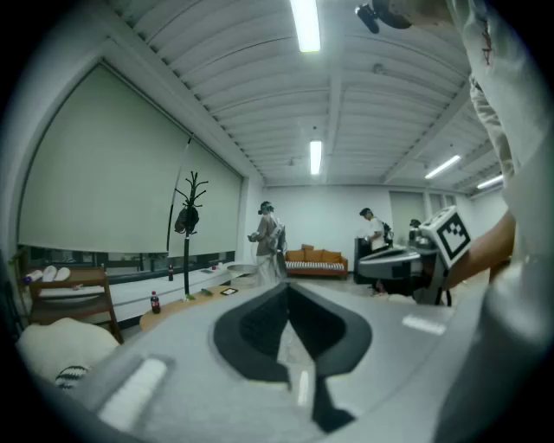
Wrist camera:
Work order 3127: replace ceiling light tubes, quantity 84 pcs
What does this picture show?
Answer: It is a wide-angle view of a white room with a few people standing about, a coat rack by large windows with lowered blinds, a sofa at the far wall, and dark gripper jaws close to the camera.
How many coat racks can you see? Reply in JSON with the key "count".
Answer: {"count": 1}
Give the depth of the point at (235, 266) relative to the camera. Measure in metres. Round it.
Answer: Looks like 2.3 m.
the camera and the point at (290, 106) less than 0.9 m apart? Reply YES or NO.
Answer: NO
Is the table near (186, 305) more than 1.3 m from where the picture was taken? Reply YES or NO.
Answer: NO
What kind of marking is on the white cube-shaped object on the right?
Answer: It has a black-and-white square marker pattern, like a printed fiducial code.
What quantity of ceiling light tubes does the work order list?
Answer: The work order lists 84 pcs.
